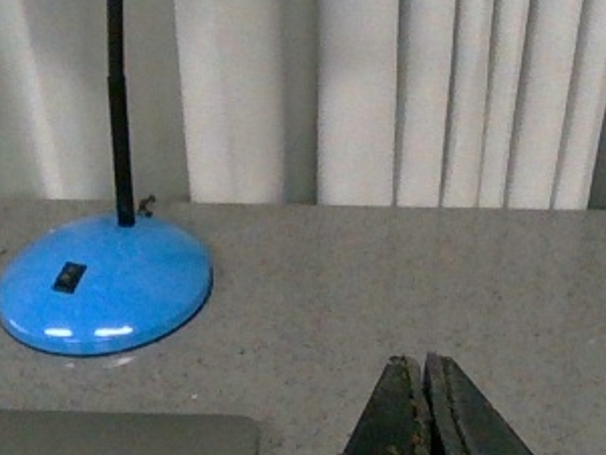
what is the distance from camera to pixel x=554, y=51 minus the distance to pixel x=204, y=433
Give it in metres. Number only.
0.123
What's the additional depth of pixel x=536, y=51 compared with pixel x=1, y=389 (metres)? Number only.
0.084
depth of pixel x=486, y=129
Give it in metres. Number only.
0.595
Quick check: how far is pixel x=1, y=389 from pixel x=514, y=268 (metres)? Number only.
0.340
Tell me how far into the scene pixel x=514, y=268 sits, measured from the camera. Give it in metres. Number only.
0.558
